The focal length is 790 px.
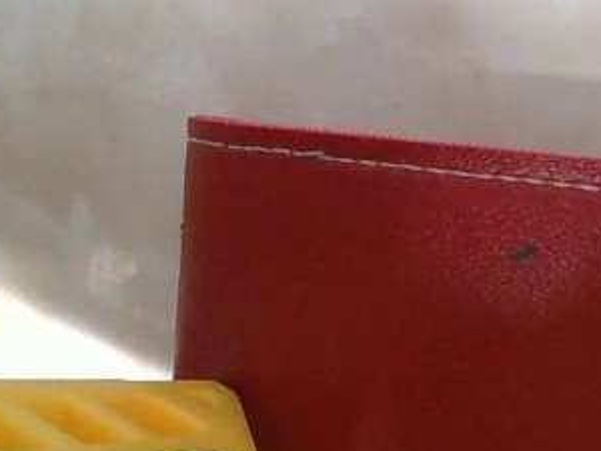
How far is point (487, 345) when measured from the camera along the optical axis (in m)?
0.090

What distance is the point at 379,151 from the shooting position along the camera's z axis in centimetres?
9.7

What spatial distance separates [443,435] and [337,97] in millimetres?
50

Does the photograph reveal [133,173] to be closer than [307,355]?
No

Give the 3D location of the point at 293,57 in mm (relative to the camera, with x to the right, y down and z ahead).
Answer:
(-1, -24, 117)

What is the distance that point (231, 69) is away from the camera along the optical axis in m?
0.122

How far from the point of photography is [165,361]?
0.135 meters

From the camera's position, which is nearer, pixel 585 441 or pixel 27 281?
pixel 585 441

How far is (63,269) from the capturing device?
0.145 metres

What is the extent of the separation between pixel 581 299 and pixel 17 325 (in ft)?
0.358

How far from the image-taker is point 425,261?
9.4 centimetres

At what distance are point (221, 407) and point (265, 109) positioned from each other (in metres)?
0.044

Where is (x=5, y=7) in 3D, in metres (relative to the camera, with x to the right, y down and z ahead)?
(-0.051, -0.037, 0.145)

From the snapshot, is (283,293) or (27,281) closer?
(283,293)

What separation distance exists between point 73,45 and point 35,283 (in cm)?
4.3

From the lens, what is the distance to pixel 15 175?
0.148 m

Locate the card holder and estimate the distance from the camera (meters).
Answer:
(489, 331), 0.089 meters

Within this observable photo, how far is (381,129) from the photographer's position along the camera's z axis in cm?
11.1
